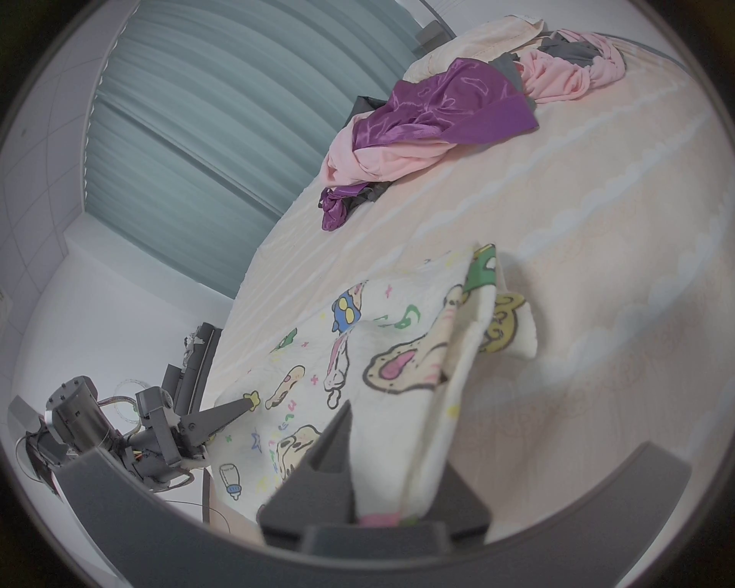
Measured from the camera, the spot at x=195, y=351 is 5.9 ft away.
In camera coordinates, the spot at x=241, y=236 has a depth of 5.5 ft.
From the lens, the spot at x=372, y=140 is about 0.8 ft away.
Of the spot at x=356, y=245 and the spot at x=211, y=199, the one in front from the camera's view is the spot at x=356, y=245.
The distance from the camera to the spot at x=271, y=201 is 4.8 ft.
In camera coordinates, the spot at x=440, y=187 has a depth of 0.7 ft.
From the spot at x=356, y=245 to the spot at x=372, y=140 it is 0.5 ft.
